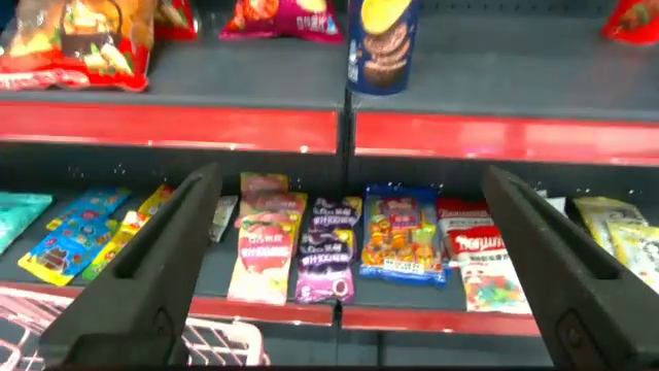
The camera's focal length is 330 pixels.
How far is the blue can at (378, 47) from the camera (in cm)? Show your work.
Real span ~ 6.2 cm
Edges: (348, 47), (413, 48)
Apparent span = sqrt((413 - 348)**2 + (48 - 47)**2) = 65 px
Distance = focal length * real span / apparent span = 330 * 6.2 / 65 = 31.5 cm
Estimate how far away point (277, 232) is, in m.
0.681
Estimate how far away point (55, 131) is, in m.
0.351
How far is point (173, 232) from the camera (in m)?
0.091
